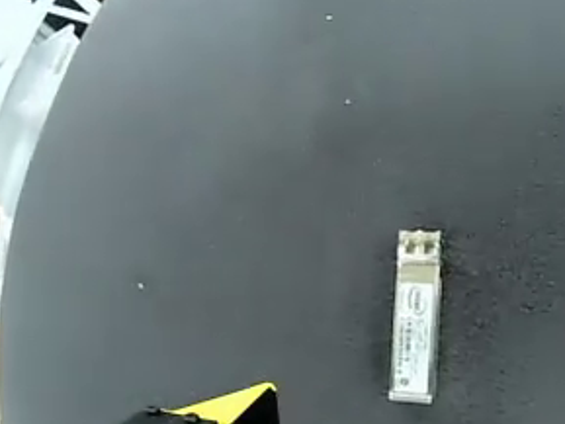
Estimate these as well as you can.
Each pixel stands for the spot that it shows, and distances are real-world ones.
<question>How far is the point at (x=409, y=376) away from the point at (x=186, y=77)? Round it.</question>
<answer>I'd say 20 cm.</answer>
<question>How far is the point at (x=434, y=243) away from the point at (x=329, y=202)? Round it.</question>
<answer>I'd say 5 cm.</answer>
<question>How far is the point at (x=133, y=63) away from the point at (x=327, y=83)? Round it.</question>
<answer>I'd say 17 cm.</answer>
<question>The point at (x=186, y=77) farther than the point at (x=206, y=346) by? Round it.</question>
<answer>Looks like 6 cm.</answer>
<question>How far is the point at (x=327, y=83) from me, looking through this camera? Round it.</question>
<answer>Roughly 18 cm from the viewpoint.</answer>
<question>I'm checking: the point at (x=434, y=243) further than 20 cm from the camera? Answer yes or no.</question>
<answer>No.</answer>
